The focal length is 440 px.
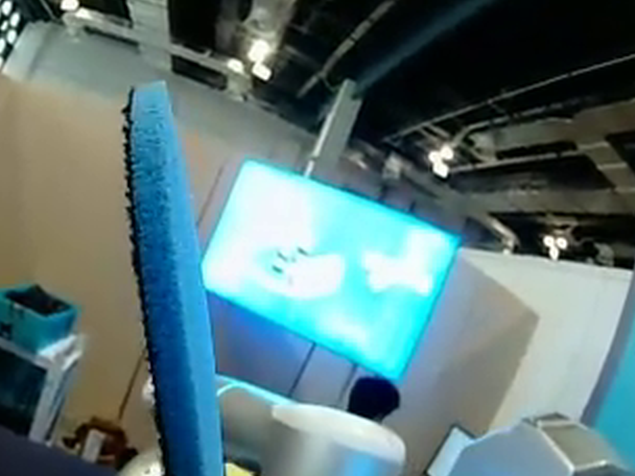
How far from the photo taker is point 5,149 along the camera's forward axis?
211.7cm

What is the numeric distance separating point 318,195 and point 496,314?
1462 millimetres

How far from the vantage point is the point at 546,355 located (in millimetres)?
2690

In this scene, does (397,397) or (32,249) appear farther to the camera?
(32,249)

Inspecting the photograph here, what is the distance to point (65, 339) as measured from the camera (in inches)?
68.53

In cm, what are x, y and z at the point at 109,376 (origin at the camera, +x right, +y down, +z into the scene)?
(-114.1, 76.8, 217.0)

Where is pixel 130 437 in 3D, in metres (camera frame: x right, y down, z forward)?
(-1.030, 1.130, 2.153)

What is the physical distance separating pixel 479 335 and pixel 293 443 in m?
2.463

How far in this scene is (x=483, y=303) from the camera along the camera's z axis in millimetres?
2551

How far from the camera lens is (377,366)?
70.63 inches

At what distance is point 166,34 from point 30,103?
5.375m

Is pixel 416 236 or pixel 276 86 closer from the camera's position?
pixel 416 236

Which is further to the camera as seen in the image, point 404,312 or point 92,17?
point 92,17

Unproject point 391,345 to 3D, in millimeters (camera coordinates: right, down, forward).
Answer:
(319, 434, 1792)

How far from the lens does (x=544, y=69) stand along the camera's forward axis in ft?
15.976

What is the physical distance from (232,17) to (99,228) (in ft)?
17.788

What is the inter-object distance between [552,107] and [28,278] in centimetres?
660.6

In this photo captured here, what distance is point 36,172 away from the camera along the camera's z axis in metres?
2.162

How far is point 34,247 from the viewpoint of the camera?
2145mm

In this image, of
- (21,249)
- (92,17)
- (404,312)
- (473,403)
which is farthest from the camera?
(92,17)

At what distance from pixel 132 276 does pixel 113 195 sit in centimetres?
47.3

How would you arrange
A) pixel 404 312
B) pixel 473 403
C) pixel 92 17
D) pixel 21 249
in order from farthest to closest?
pixel 92 17 > pixel 473 403 > pixel 21 249 > pixel 404 312

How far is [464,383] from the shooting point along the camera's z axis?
252.0cm
